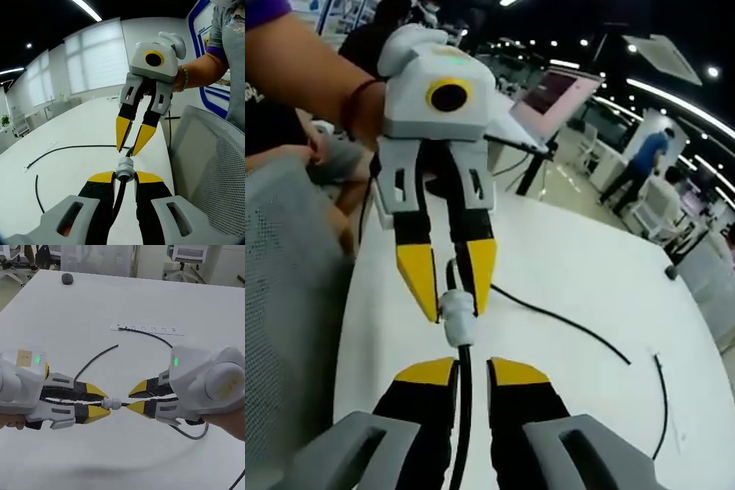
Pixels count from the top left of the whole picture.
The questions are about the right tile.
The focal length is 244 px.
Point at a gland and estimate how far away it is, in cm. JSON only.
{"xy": [455, 313], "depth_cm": 12.9}
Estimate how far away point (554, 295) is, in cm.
40.7
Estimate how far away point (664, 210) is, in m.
2.036
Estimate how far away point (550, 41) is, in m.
3.846
